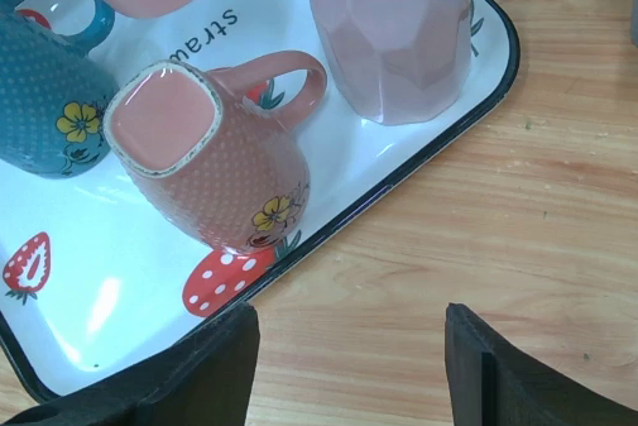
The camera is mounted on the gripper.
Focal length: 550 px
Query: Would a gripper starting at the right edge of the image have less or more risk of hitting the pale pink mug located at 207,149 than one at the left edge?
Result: less
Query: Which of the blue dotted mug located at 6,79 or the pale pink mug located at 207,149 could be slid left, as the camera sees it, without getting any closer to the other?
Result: the blue dotted mug
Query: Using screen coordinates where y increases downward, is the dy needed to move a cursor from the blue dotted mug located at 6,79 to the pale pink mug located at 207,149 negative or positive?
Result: positive
